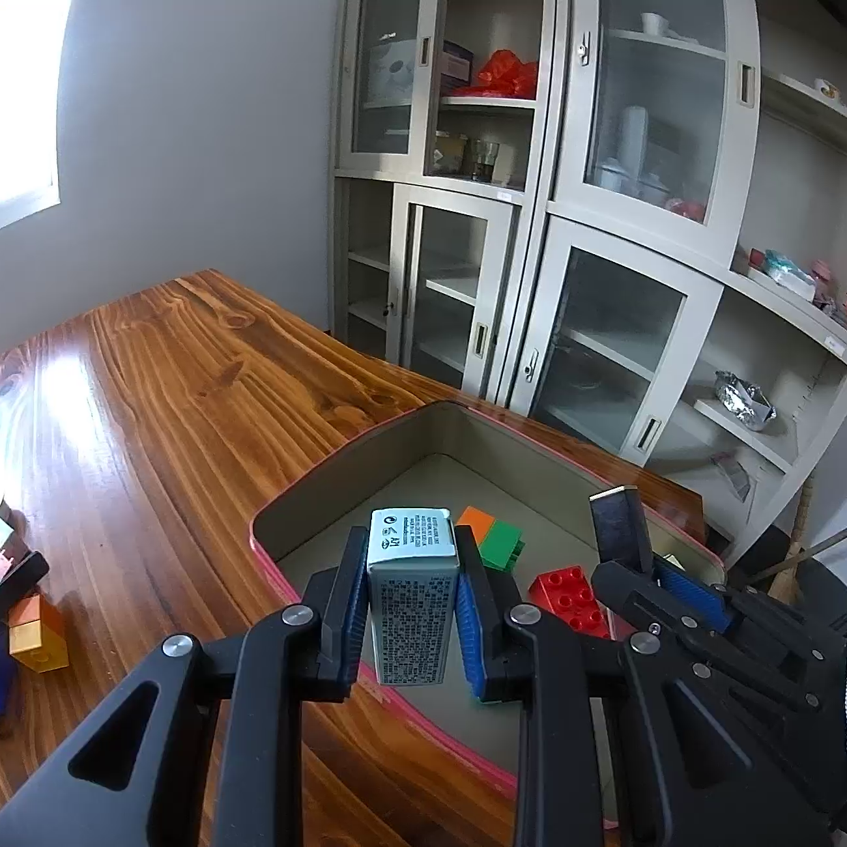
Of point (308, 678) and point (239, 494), point (308, 678) is higher.
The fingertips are 11 cm off the table.
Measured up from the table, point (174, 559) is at 0 cm.
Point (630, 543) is 10 cm above the table.
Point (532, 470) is 3 cm above the table.
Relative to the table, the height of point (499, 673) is 15 cm.
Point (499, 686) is 15 cm above the table.
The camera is 23 cm above the table.
